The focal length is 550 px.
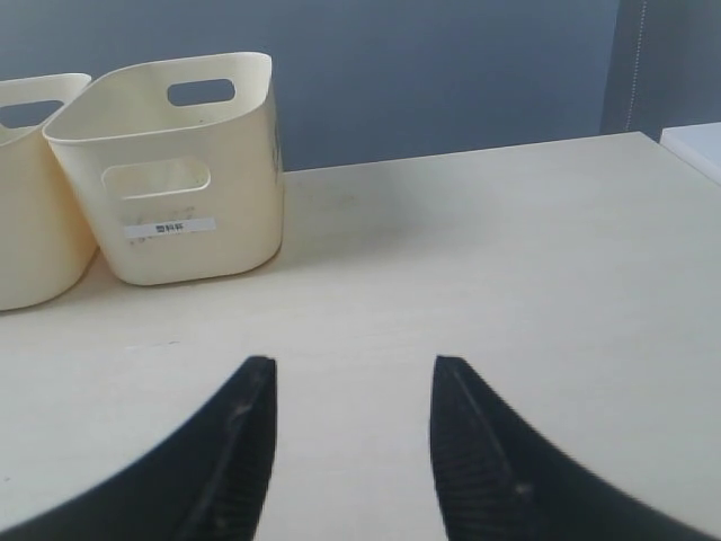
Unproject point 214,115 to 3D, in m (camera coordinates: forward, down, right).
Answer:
(0.639, -0.150, -0.165)

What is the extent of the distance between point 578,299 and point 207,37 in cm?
72.5

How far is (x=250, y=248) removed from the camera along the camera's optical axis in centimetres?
48.1

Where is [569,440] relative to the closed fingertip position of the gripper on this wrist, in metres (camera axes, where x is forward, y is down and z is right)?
(0.196, 0.077, 0.120)

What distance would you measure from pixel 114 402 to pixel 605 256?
15.35 inches

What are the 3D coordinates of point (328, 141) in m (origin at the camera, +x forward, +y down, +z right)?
(0.981, -0.186, -0.053)

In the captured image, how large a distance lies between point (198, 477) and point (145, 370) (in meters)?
0.36

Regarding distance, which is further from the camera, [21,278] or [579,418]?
[21,278]

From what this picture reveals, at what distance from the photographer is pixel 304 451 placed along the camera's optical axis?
1.078ft

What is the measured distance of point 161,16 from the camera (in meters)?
0.87

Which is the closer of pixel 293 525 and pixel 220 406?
pixel 220 406

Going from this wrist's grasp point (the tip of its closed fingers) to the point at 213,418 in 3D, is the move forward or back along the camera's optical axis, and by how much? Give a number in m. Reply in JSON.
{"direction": "back", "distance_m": 0.032}

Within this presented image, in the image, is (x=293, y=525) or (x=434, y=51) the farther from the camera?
(x=434, y=51)

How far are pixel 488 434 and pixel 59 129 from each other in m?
0.48

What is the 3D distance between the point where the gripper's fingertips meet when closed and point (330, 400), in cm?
24.9

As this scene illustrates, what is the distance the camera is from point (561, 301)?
16.47 inches

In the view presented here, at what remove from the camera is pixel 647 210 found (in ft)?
1.69

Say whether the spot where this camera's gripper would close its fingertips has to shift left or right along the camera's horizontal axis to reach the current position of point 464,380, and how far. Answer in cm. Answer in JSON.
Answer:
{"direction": "right", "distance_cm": 2.0}

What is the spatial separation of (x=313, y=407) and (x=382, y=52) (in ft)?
2.28

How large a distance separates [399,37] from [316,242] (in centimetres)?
50.5

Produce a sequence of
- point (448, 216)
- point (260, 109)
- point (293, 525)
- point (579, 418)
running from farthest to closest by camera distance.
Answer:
point (448, 216) → point (260, 109) → point (579, 418) → point (293, 525)

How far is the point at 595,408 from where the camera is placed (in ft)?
1.09

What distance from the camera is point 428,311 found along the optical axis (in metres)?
0.42

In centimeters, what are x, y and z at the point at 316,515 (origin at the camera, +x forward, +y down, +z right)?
(29.4, 14.1, -2.2)

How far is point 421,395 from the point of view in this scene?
0.36 m

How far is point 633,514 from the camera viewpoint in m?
0.07

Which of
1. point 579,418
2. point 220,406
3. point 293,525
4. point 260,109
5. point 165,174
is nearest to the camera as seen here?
point 220,406
